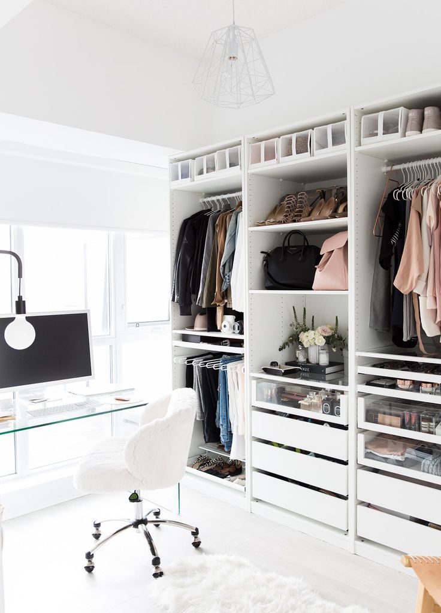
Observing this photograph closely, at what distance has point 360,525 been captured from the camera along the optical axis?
2.62 m

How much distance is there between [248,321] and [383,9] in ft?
6.34

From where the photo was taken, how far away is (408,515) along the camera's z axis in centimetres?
242

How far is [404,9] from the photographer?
2773 millimetres

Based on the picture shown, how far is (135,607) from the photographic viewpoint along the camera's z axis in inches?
88.6

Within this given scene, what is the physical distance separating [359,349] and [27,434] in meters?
2.51

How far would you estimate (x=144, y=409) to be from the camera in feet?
9.73

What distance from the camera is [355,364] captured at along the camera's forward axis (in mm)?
2625

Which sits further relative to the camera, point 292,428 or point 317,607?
point 292,428

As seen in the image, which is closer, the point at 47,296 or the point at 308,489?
the point at 308,489

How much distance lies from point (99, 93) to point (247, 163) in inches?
39.3

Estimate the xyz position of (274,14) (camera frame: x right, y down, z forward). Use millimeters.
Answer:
(336, -1810, 3146)

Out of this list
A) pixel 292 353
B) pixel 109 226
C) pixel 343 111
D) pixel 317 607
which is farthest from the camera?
pixel 109 226

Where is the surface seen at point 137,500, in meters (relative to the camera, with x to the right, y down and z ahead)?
(-0.44, 1.04, 2.72)

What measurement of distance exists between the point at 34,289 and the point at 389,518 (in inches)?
112

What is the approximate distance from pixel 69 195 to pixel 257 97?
1.52m

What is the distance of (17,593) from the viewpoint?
93.5 inches

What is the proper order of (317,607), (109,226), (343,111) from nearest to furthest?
(317,607)
(343,111)
(109,226)

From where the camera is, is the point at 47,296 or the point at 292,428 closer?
the point at 292,428

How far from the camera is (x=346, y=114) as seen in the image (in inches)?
104

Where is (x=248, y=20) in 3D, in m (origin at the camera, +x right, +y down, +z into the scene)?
(0.18, -1.81, 3.22)

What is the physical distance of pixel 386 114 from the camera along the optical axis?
98.3 inches

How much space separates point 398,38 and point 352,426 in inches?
84.2
